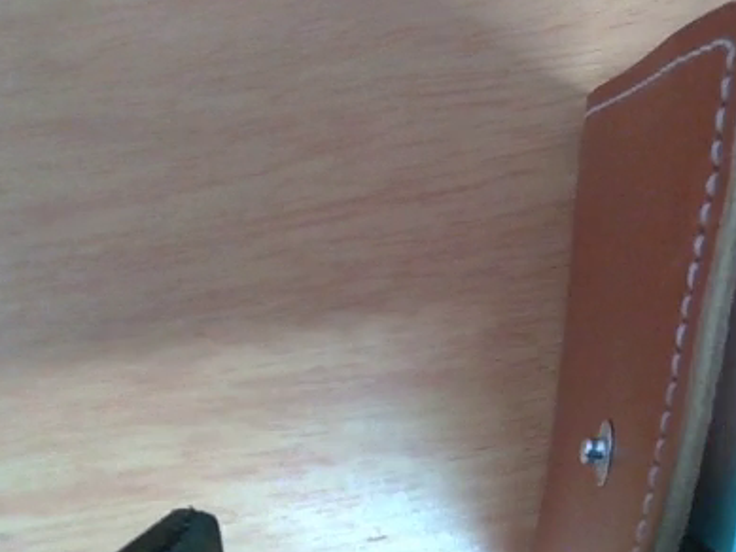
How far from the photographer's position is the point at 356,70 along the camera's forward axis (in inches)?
5.57

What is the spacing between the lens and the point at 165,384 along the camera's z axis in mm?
148

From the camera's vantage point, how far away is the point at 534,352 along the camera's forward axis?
150 mm

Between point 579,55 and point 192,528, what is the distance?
0.361 ft

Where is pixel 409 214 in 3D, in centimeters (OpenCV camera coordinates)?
(0.8, -1.2, 14.5)

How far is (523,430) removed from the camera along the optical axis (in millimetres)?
152

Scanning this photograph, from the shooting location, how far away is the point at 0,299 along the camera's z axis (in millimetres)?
145

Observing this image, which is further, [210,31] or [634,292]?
[210,31]

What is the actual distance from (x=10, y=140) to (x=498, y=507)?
120 millimetres

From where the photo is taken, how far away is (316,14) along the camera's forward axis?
14.0 centimetres

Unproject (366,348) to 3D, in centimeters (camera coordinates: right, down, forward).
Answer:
(0.0, 1.5, 14.9)

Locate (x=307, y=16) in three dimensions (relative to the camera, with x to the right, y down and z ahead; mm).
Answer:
(-11, -48, 140)

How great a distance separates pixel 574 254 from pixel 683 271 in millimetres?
67

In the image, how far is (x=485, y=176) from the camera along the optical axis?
14.5 centimetres

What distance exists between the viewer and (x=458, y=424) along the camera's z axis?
0.15 m

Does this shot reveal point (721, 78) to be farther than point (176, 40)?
No

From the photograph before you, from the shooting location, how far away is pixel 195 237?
0.474ft

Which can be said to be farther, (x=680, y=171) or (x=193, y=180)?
(x=193, y=180)

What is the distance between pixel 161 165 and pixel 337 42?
0.04 meters

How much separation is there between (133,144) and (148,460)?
0.204 ft

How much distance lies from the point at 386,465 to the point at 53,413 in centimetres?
6.7
